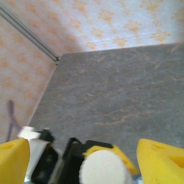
> What's the fingertip-to-target distance if the target is the white cap at [105, 168]? Answer in a sentence.
From the end effector fingertips to the white cap at [105, 168] it is 5.7 cm.
